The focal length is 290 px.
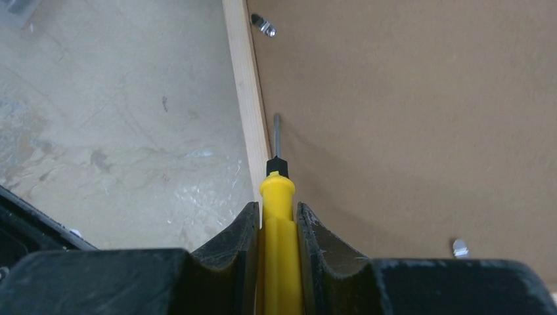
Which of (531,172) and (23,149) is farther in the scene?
(23,149)

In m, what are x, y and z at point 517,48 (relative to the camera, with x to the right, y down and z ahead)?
(0.144, -0.070, 0.174)

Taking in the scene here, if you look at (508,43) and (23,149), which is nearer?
(508,43)

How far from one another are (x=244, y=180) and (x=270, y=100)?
0.064 metres

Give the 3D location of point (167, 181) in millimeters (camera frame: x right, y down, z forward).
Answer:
(-95, 16, 231)

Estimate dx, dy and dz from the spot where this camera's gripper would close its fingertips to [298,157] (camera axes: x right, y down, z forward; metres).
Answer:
(0.012, -0.029, 0.054)

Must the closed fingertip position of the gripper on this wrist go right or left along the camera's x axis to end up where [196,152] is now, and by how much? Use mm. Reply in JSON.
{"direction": "left", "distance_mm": 68}

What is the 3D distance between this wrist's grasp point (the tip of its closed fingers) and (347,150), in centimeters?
7.4

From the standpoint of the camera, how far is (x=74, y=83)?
0.798ft

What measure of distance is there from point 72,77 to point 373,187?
265 mm

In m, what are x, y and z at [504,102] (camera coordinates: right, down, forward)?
(0.138, -0.037, 0.177)

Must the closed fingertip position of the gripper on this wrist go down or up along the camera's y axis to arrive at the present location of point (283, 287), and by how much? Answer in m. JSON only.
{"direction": "down", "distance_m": 0.019}

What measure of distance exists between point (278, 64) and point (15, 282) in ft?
0.625

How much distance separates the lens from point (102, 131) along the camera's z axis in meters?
0.240

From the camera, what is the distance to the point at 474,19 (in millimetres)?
178

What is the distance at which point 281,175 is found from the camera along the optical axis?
14.4 centimetres

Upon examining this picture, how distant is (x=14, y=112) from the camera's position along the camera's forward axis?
255 mm

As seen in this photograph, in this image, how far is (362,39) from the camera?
0.191 metres

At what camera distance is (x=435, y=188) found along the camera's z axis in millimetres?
186

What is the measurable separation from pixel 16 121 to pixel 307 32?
0.271 meters

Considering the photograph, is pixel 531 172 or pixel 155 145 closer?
pixel 531 172

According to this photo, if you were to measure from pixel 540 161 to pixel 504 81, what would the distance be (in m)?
0.055

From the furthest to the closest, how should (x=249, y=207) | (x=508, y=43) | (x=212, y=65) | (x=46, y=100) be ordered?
(x=46, y=100) → (x=212, y=65) → (x=508, y=43) → (x=249, y=207)

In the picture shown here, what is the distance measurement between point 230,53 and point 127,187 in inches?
5.50

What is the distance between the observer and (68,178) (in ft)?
0.814

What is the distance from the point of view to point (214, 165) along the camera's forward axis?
0.223 meters

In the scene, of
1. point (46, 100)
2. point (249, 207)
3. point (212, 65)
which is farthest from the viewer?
point (46, 100)
